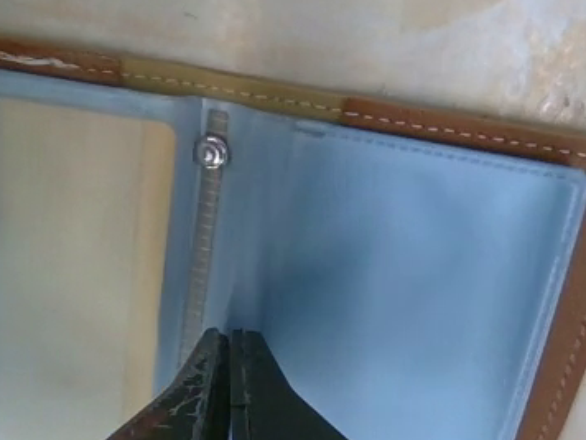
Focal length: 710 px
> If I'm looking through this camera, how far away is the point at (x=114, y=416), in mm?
About 161 millimetres.
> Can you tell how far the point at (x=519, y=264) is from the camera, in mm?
Depth: 144 millimetres.
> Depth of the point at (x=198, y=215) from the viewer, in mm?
Maybe 146 millimetres.
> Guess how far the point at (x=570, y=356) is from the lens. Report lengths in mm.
Somewhere near 151 millimetres.
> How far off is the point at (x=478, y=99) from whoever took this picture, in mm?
It's about 138 millimetres away.
